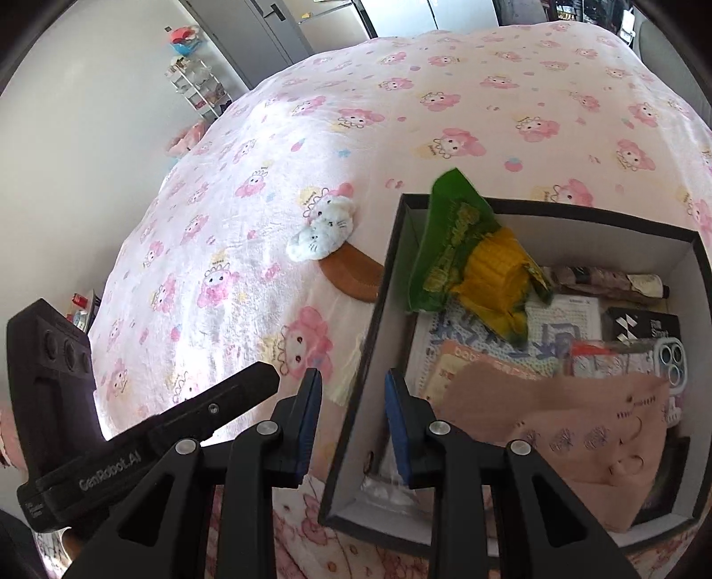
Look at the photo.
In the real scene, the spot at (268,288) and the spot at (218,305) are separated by 8.6 cm, point to point.
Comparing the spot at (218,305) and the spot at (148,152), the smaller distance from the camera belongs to the spot at (218,305).
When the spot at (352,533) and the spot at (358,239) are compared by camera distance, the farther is the spot at (358,239).
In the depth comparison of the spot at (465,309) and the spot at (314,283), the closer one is the spot at (465,309).
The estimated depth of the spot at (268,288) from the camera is 33.6 cm.
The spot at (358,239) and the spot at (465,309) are 15.8 cm apart.
